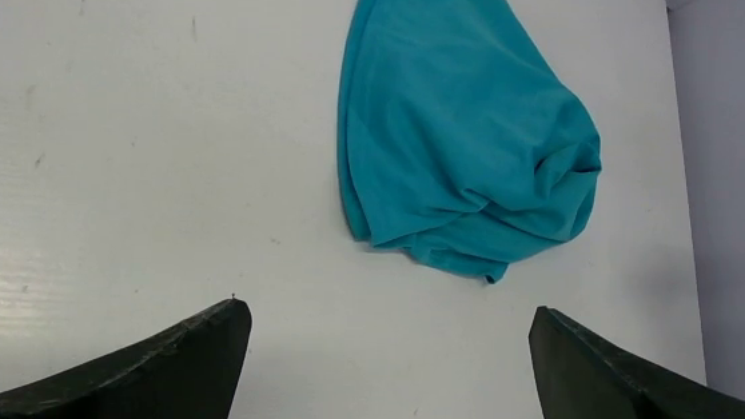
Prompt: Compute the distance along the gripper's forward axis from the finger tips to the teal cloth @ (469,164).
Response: 24.2 centimeters.

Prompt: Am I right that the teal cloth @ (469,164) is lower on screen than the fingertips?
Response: No.

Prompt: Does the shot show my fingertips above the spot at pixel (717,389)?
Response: Yes.

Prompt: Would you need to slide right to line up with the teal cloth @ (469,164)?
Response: Yes.

